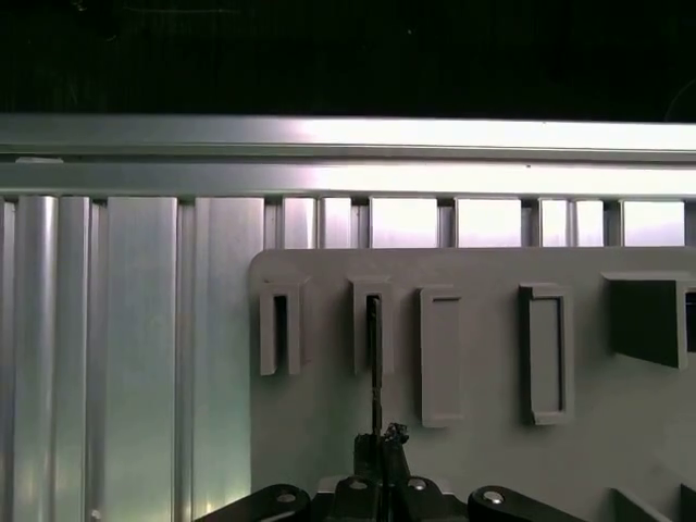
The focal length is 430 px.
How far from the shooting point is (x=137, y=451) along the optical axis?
0.192 meters

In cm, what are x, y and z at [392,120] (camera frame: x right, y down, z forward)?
(2.1, -6.7, 19.7)

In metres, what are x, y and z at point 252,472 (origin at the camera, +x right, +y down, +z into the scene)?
(-0.041, 0.091, 0.189)

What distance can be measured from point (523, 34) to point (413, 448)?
3.580 feet

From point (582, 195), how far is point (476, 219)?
0.172ft

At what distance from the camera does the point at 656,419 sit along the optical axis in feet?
0.636

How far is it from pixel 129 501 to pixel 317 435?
90 mm

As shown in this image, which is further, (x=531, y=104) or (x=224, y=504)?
(x=531, y=104)

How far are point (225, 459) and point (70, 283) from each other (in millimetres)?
105

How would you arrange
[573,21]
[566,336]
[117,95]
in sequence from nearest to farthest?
[566,336]
[117,95]
[573,21]

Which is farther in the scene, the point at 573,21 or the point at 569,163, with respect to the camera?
the point at 573,21

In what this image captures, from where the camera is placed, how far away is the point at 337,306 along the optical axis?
7.46 inches

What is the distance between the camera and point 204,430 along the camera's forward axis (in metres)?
0.192

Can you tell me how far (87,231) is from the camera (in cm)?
19.3

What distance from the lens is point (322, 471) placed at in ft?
0.620

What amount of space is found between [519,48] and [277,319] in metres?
1.071

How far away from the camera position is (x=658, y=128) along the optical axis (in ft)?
0.663

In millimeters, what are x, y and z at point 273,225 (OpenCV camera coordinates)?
(-33, -19, 196)

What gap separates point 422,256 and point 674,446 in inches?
5.69

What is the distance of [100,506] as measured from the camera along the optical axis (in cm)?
19.2

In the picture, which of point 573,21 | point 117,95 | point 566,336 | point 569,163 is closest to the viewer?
point 566,336

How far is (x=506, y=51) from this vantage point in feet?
3.262

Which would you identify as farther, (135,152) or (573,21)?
(573,21)
